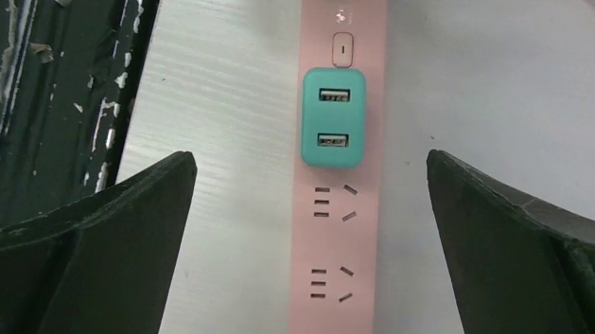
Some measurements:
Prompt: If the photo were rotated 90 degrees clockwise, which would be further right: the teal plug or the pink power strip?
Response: the pink power strip

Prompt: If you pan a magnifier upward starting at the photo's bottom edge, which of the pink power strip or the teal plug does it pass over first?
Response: the teal plug

